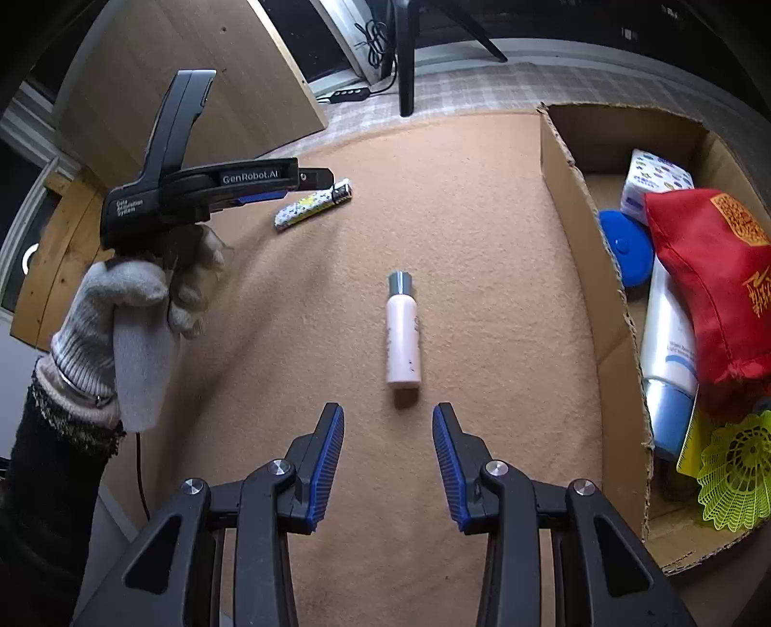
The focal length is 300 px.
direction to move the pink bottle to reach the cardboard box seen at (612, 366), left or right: right
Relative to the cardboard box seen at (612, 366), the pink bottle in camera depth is farther.
